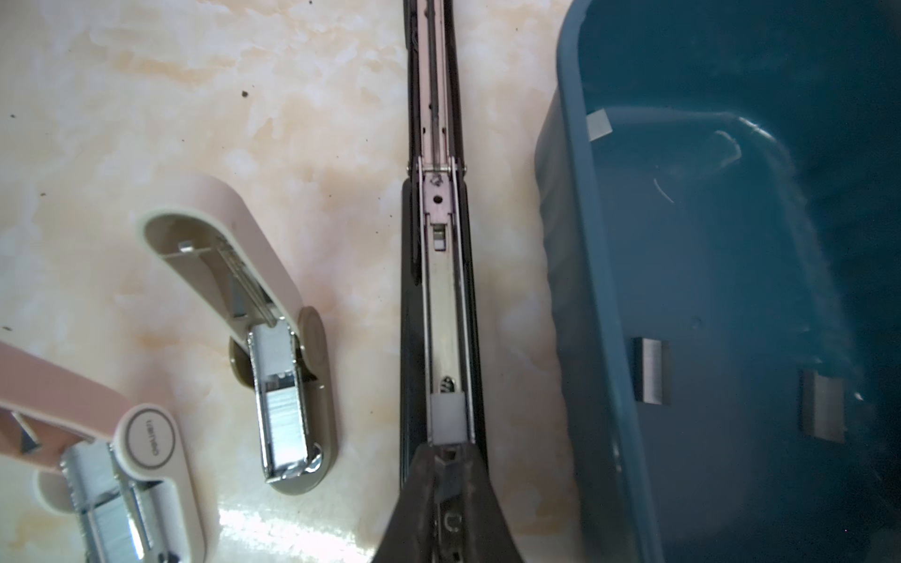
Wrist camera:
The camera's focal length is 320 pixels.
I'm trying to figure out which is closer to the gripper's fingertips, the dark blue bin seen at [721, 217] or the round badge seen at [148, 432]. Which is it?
round badge
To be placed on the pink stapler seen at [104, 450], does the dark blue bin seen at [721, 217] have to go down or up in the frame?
down
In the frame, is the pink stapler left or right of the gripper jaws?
left
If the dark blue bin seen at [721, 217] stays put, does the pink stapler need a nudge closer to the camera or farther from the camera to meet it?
farther
